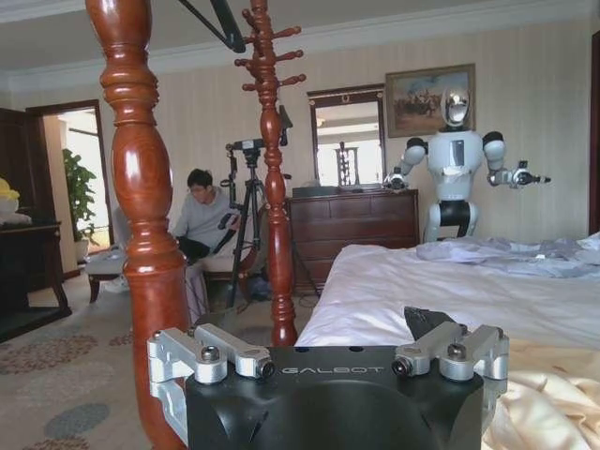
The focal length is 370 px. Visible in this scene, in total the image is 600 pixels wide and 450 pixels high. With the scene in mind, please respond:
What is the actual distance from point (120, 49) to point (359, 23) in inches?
140.61

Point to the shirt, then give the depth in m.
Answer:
[552, 399], 0.386 m

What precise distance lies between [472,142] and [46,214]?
456.8 cm

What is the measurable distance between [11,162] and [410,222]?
13.689ft

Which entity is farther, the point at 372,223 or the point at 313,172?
the point at 313,172

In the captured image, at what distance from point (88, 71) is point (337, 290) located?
4269 millimetres

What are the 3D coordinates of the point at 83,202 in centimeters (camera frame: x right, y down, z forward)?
(-310.1, -39.1, 521.5)

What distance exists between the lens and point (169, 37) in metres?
3.556

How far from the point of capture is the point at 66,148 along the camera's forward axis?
15.452 ft

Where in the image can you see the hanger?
(225, 23)

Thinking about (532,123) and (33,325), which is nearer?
(33,325)

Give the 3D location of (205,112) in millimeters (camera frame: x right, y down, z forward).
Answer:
(-1012, -1225, 3873)

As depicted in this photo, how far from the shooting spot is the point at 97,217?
5.471 meters

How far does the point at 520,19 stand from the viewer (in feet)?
10.799

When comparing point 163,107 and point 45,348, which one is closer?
point 45,348

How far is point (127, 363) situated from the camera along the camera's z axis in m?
2.118

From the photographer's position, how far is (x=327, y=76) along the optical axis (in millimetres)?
3627

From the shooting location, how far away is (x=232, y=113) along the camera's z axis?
3824 millimetres

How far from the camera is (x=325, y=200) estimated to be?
3.266m
